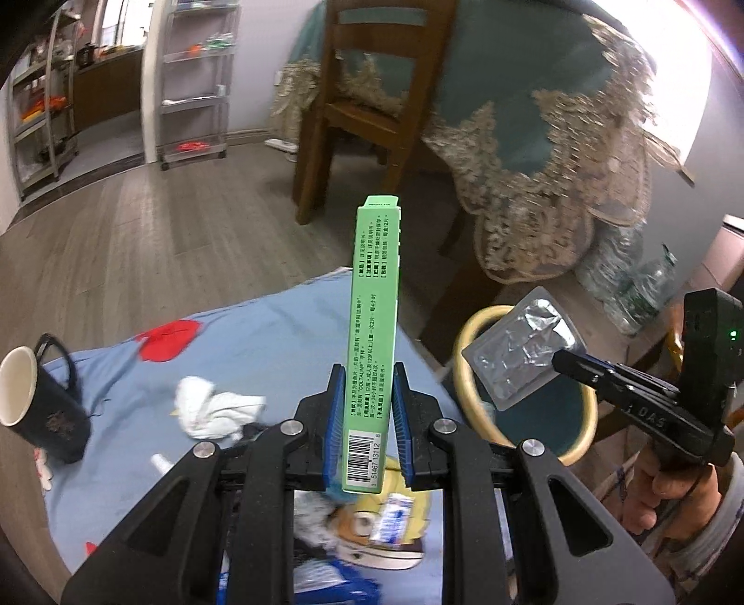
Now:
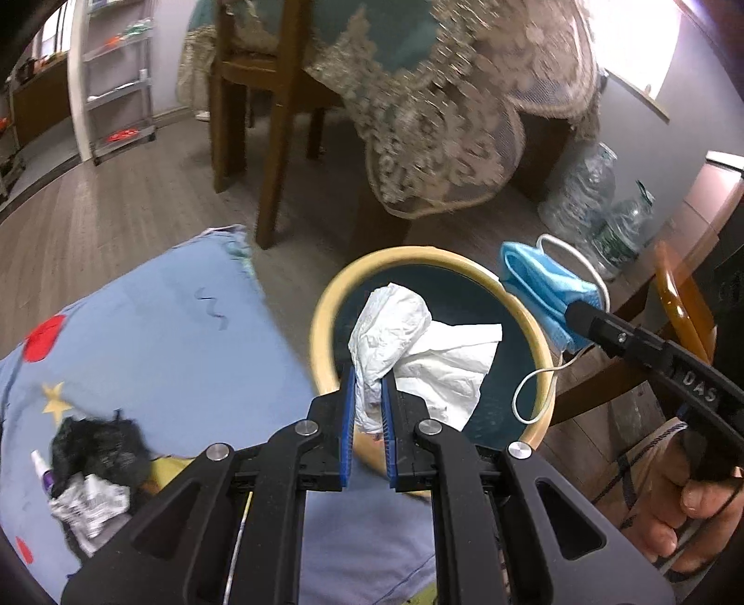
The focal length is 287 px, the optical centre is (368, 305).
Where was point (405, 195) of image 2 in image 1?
[506, 266]
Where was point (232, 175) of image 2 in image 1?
[314, 210]
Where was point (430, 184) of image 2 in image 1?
[526, 261]
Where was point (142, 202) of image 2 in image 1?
[222, 219]
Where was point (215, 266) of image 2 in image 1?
hidden
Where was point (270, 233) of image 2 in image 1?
hidden
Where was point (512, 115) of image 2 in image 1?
[587, 220]
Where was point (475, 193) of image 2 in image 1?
[552, 270]
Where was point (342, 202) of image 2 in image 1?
[414, 251]
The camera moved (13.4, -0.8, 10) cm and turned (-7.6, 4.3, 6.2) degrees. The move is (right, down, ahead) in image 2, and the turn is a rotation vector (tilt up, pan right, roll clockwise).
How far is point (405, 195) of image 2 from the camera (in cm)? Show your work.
In image 1: (506, 266)
Lens distortion: too large to triangulate
Depth by eye ≈ 32.3 cm
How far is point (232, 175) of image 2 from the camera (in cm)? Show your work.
In image 1: (314, 210)
Lens distortion: too large to triangulate
Depth by eye ≈ 77.3 cm
